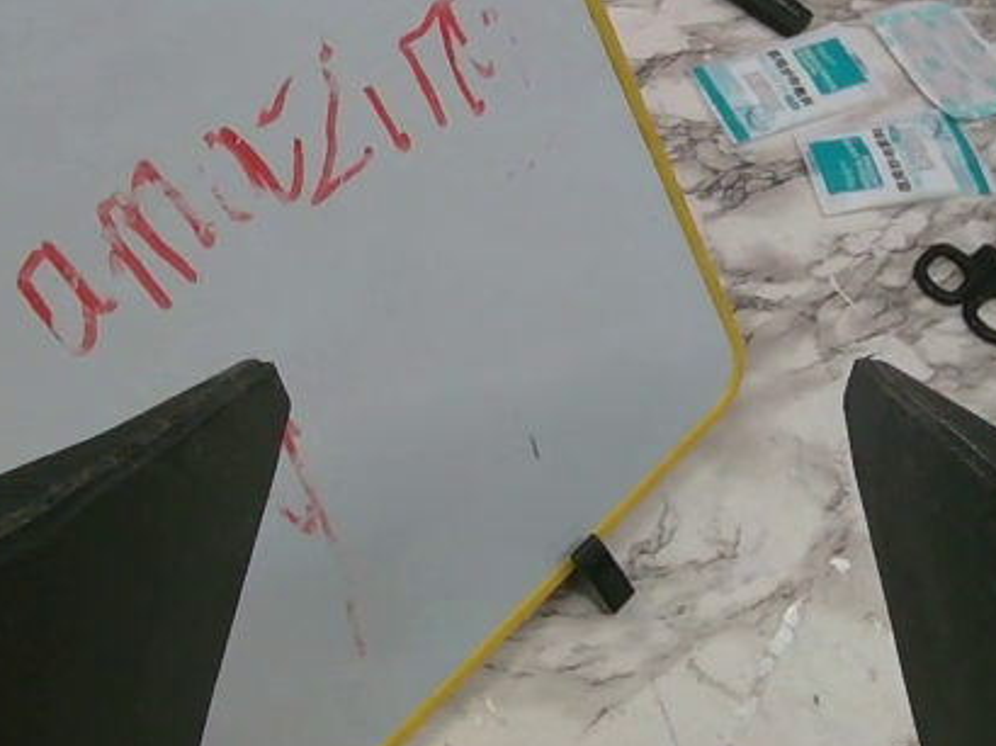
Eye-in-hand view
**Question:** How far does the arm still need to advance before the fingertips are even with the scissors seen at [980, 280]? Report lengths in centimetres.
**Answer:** ~21.8 centimetres

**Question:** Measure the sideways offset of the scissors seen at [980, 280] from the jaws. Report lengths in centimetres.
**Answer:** 19.4 centimetres to the right

